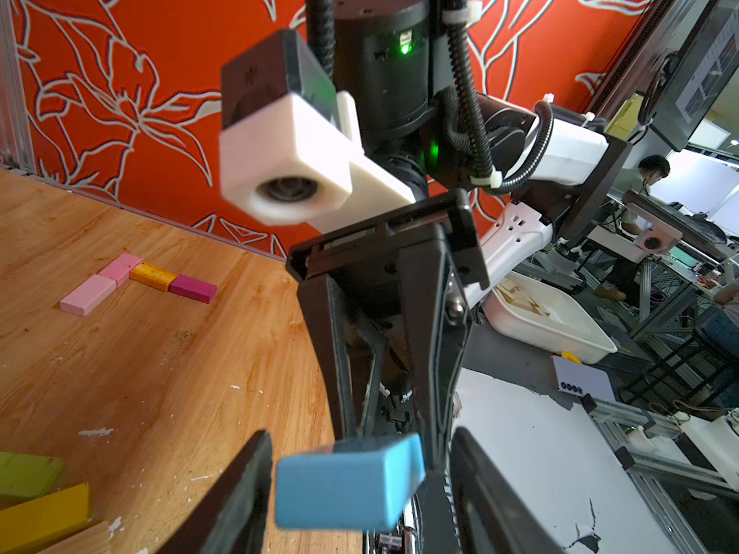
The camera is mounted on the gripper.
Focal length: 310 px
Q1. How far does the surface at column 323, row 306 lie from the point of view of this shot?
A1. 0.158 metres from the camera.

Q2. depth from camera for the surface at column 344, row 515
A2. Estimated at 0.082 metres.

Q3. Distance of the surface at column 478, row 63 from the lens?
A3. Approximately 0.550 metres.

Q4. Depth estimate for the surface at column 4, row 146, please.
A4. 0.566 metres or so.

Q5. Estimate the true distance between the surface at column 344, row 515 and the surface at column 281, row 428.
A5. Straight line: 0.346 metres.

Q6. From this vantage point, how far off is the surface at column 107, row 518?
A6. Roughly 0.270 metres.

